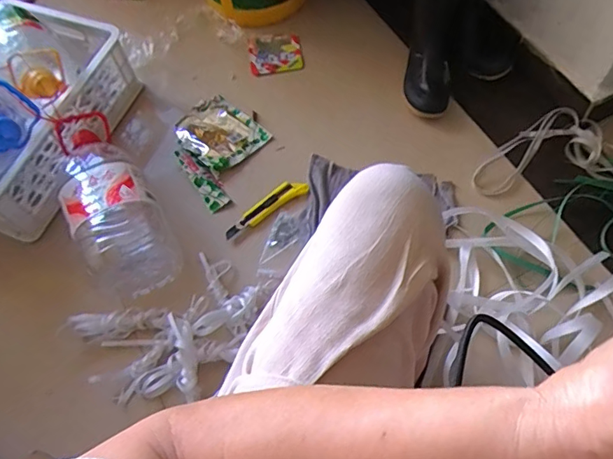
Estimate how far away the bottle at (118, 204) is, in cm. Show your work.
Edges: (63, 118), (150, 291)
Actual span ~ 37.5 cm
Apparent span = sqrt((150 - 63)**2 + (291 - 118)**2) = 194 px
Focal length ~ 490 px
Distance = focal length * actual span / apparent span = 490 * 37.5 / 194 = 94.7 cm
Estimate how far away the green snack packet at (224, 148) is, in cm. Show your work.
Edges: (258, 122), (204, 204)
Actual span ~ 21.1 cm
Apparent span = sqrt((258 - 204)**2 + (204 - 122)**2) = 98 px
Distance = focal length * actual span / apparent span = 490 * 21.1 / 98 = 105.5 cm
